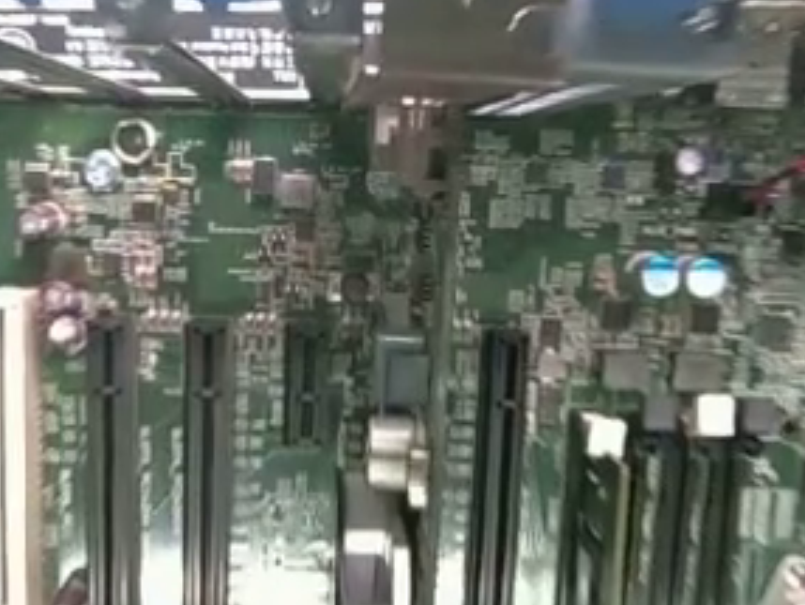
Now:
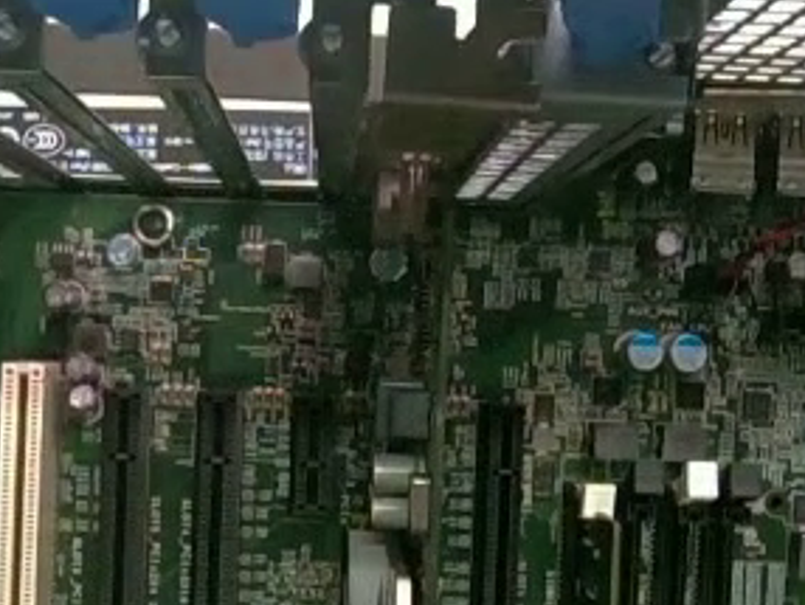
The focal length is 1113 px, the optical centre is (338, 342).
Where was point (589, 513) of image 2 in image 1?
[596, 450]
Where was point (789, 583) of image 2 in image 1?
[799, 511]
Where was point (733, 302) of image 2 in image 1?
[755, 222]
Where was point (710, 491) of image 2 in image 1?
[723, 429]
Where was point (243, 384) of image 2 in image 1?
[234, 310]
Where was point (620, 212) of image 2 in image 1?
[638, 122]
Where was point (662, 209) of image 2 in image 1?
[684, 119]
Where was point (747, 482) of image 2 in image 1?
[761, 417]
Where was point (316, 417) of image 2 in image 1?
[311, 347]
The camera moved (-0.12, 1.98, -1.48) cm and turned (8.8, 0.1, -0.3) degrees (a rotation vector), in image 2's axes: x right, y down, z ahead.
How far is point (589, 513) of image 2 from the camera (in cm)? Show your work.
Same point in image 1: (596, 450)
Lens distortion: small
With the camera's turn undone = (596, 450) rotated by (-8.8, -0.1, 0.3) degrees = (600, 628)
Disparity in y = 628 − 513 = 115 px
Pixels from centre = 628 − 342 = 286 px
Depth = (focal length × move down − pixels from centre × move ahead) ÷ disparity = (1113 × 1.98 − 286 × (-1.48)) ÷ 115 = (2203.74 − (-423.28)) ÷ 115 = 2627.02 ÷ 115 = 22.8 cm
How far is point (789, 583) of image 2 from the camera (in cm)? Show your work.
Same point in image 1: (799, 511)
Lens distortion: small
With the camera's turn undone = (799, 511) rotated by (-8.8, -0.1, 0.3) degrees = (812, 694)
Disparity in y = 694 − 583 = 111 px
Pixels from centre = 694 − 342 = 352 px
Depth = (focal length × move down − pixels from centre × move ahead) ÷ disparity = (1113 × 1.98 − 352 × (-1.48)) ÷ 111 = (2203.74 − (-520.96)) ÷ 111 = 2724.7 ÷ 111 = 24.5 cm
